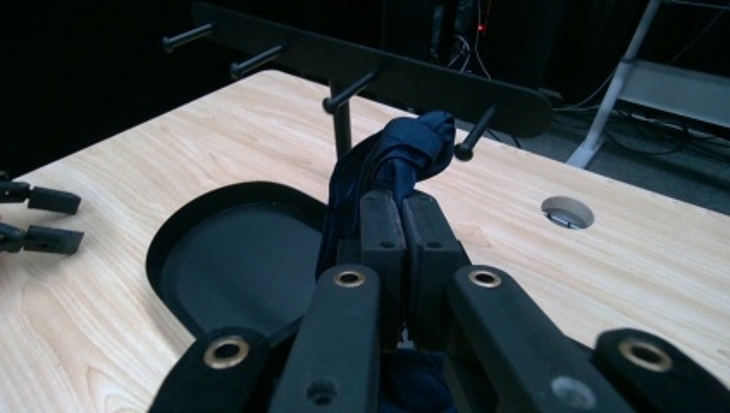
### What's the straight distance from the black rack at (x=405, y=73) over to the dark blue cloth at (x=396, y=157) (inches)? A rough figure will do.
~4 inches

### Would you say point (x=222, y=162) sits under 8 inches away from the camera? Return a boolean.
false

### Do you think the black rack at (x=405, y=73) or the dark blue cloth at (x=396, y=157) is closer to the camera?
the dark blue cloth

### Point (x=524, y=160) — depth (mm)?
~444 millimetres

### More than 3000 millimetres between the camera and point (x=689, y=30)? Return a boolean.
false

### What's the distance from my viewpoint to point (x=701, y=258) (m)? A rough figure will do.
~0.33 metres

